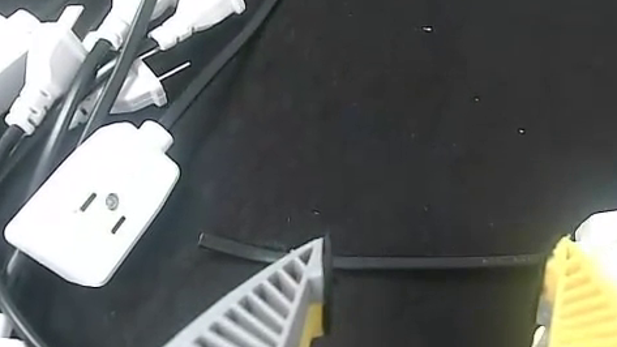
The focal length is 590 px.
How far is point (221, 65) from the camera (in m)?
0.233
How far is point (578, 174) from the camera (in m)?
0.242
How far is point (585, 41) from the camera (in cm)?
27.5
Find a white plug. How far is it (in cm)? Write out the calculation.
Location: (86, 217)
Edge pixels: (47, 266), (155, 122)
Apparent size = √((155 - 47)² + (266 - 122)²) = 180 px
Real size ≈ 5.7 cm
Depth = focal length × real size / apparent size = 590 × 5.7 / 180 = 18.7 cm
